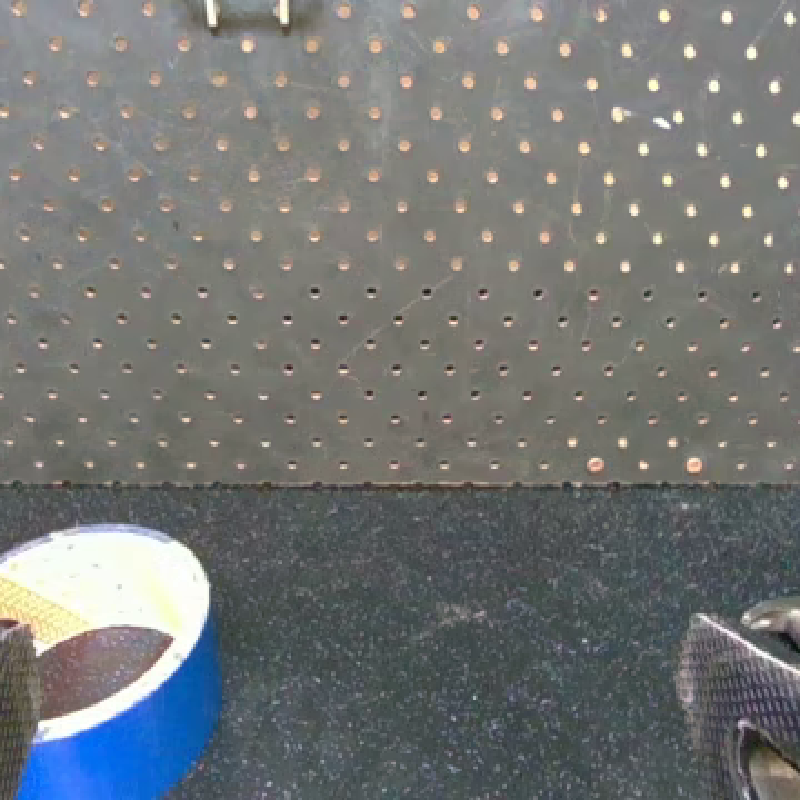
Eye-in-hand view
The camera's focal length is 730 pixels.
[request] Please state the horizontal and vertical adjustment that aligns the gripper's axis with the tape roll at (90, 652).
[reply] Left: 10.9 cm; down: 14.6 cm
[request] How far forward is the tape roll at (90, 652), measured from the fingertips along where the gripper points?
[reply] Approx. 13.0 cm
